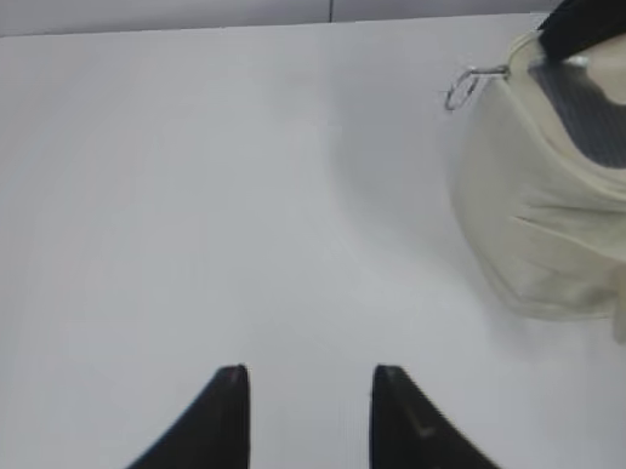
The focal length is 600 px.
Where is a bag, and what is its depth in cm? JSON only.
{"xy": [564, 217], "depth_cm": 35.6}
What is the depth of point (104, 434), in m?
0.368
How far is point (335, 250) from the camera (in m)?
0.458
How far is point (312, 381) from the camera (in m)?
0.390
